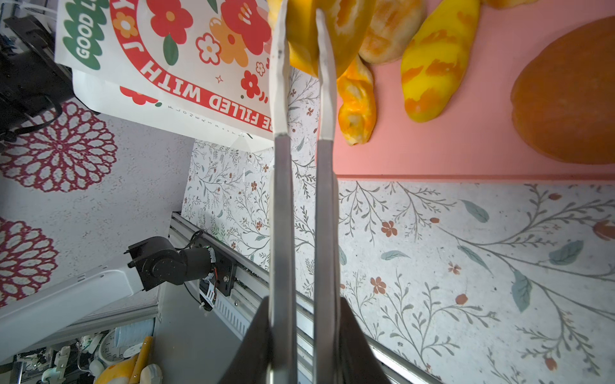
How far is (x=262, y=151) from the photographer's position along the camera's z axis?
431 mm

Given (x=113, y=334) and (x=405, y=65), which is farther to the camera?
(x=113, y=334)

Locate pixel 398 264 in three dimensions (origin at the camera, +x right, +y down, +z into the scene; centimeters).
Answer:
(10.4, 8.1, 24.0)

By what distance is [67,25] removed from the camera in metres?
0.214

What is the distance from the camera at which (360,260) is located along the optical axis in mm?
269

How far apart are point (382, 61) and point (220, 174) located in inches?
16.73

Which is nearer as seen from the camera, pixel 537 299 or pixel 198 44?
pixel 537 299

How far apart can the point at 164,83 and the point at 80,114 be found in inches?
18.49

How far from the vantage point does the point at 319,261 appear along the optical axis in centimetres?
6.8

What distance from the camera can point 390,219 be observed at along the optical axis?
0.828ft

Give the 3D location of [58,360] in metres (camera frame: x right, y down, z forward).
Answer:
(-0.908, 0.598, 0.790)

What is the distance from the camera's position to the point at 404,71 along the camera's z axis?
231 millimetres

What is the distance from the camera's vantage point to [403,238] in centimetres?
24.0

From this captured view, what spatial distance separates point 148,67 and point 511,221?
0.408m

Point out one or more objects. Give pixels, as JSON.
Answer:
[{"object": "yellow fake bread", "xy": [306, 32]}]

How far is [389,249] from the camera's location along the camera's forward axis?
0.249 m

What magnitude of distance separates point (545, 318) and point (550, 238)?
58 millimetres

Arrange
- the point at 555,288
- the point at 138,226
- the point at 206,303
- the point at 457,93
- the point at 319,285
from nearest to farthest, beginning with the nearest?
the point at 319,285 < the point at 555,288 < the point at 457,93 < the point at 206,303 < the point at 138,226
